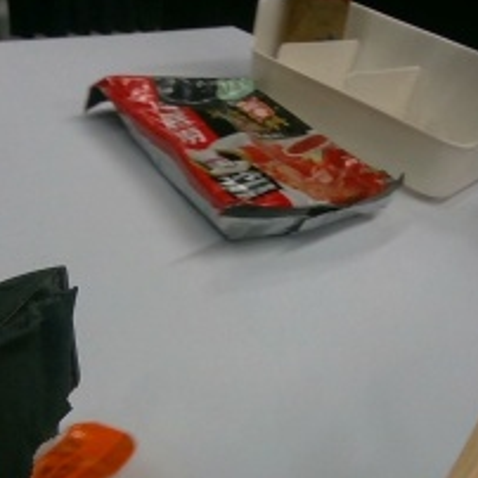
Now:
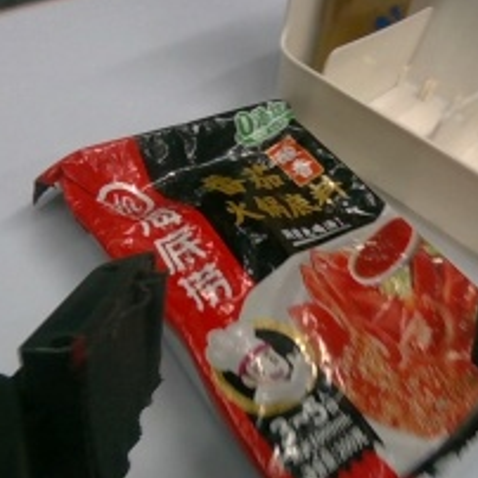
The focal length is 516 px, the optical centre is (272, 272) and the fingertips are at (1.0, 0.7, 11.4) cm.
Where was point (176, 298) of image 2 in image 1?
[170, 136]
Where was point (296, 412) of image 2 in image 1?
[235, 175]
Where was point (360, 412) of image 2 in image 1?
[274, 179]
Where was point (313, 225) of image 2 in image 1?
[263, 134]
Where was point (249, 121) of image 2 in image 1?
[227, 86]
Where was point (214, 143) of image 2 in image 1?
[202, 91]
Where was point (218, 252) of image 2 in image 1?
[198, 124]
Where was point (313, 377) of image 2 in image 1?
[248, 167]
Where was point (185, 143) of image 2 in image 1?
[184, 86]
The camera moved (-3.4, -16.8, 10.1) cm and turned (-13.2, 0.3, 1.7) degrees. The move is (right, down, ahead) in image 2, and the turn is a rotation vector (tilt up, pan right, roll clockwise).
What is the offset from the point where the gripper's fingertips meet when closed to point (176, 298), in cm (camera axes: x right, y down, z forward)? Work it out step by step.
Match in image 1: (170, 136)
Lens distortion: small
Without the rotation = (170, 136) rotated by (13.2, -0.3, -1.7) degrees = (151, 1)
Shift in y = 1 - 298 = -297 px
Pixels from centre = 1 - 272 = -271 px
Depth = (focal length * move down - pixels from centre * move ahead) / shift = (516 * (-16.8) - (-271) * 10.1) / (-297) = (-8668.8 - (-2737.1)) / (-297) = -5931.7 / (-297) = 20.0 cm
Right of the camera = (x - centre x) * depth / focal length = (176 - 272) * 20.0 / 516 = -3.7 cm
Down from the camera = (y - centre y) * depth / focal length = (298 - 272) * 20.0 / 516 = 1.0 cm
From the fingertips = (right, down, depth) - fingertips = (-3.7, 1.0, 20.0) - (1.0, 0.7, 11.4) = (-4.7, 0.3, 8.6) cm
Between the fingers? no
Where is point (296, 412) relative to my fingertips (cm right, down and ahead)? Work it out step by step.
Match in image 1: (235, 175)
Lens distortion: small
Without the rotation = (235, 175) rotated by (13.2, -0.3, -1.7) degrees = (224, 45)
Shift in y = 45 - 412 = -367 px
Pixels from centre = 45 - 272 = -227 px
Depth = (focal length * move down - pixels from centre * move ahead) / shift = (516 * (-16.8) - (-227) * 10.1) / (-367) = (-8668.8 - (-2292.7)) / (-367) = -6376.1 / (-367) = 17.4 cm
Right of the camera = (x - centre x) * depth / focal length = (296 - 272) * 17.4 / 516 = 0.8 cm
Down from the camera = (y - centre y) * depth / focal length = (412 - 272) * 17.4 / 516 = 4.7 cm
From the fingertips = (right, down, depth) - fingertips = (0.8, 4.7, 17.4) - (1.0, 0.7, 11.4) = (-0.2, 4.0, 6.0) cm
Between the fingers? no
